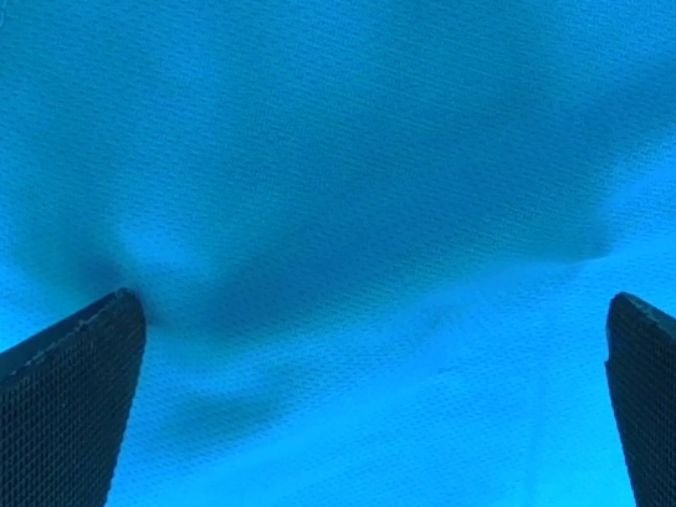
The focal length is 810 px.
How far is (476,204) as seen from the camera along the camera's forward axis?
14.9 cm

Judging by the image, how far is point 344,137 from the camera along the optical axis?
0.454 feet

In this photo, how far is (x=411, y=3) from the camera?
0.414ft

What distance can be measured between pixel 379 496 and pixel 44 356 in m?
0.106

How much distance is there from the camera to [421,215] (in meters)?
0.149

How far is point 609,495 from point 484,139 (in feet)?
0.364

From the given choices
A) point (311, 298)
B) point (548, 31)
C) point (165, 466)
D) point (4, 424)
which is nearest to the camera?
point (4, 424)

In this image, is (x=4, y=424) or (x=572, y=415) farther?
(x=572, y=415)

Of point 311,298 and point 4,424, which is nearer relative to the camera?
point 4,424

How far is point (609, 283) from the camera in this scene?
0.538ft

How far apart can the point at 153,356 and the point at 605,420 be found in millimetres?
104

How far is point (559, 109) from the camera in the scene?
14.0cm

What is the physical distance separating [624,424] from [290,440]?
74 mm

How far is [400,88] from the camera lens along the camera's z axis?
0.441ft

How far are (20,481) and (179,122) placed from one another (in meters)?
0.061

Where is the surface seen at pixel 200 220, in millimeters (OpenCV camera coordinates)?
(-24, -6, 145)

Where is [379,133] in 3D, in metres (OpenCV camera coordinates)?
(0.007, -0.021, 0.139)

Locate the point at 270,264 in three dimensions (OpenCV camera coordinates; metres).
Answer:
(-0.012, 0.002, 0.152)

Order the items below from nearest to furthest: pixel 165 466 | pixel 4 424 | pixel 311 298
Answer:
pixel 4 424
pixel 311 298
pixel 165 466

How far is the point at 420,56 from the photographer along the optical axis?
131 mm

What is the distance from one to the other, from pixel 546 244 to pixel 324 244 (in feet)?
0.142

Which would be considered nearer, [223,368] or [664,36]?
[664,36]

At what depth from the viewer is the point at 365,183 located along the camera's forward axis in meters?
0.144
